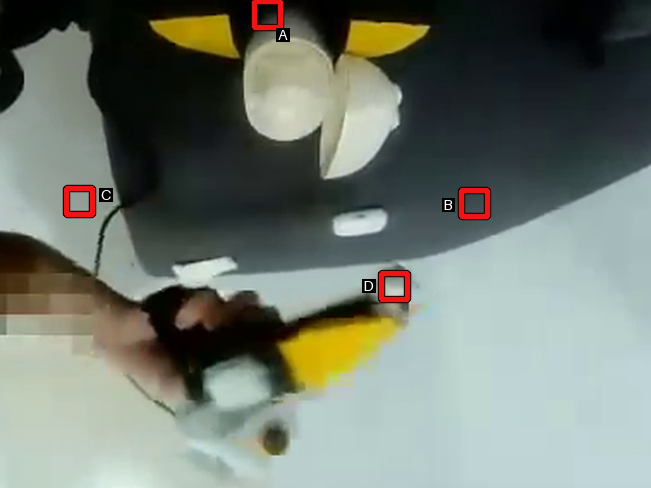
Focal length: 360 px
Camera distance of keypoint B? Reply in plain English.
Keypoint B sits about 448 mm away.
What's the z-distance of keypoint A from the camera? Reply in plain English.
About 91 mm.
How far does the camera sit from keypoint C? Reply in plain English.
Estimated at 626 mm.
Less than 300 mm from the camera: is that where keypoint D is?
Yes.
